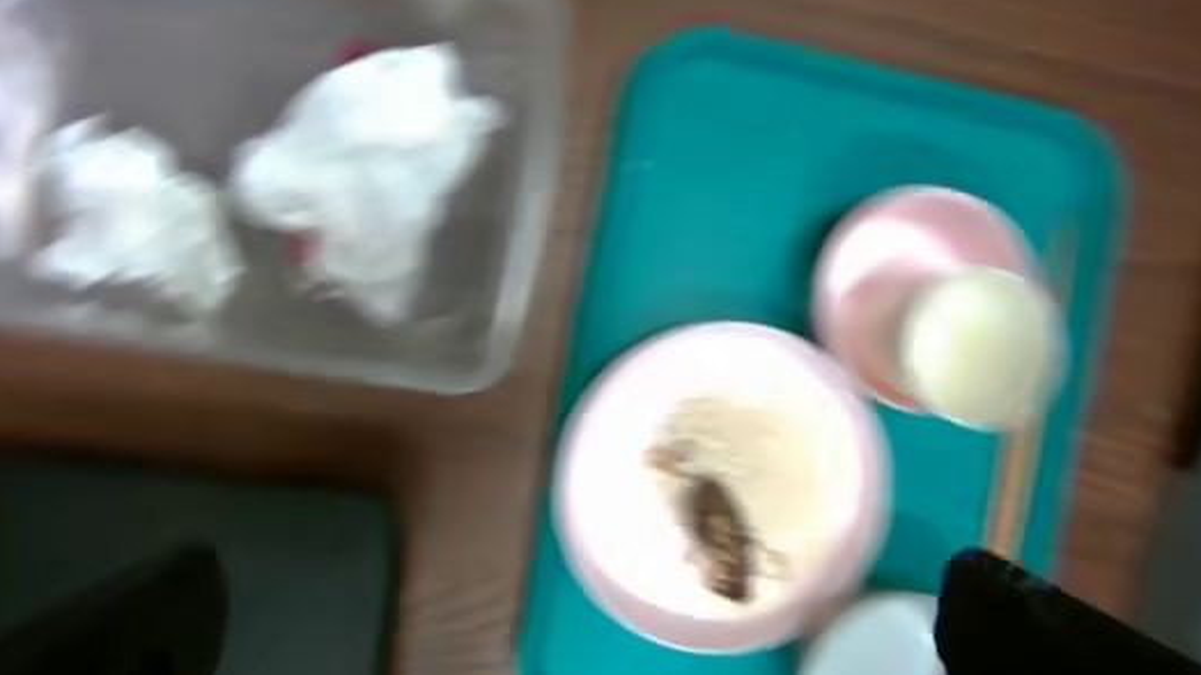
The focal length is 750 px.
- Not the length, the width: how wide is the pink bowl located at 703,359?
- around 192 mm
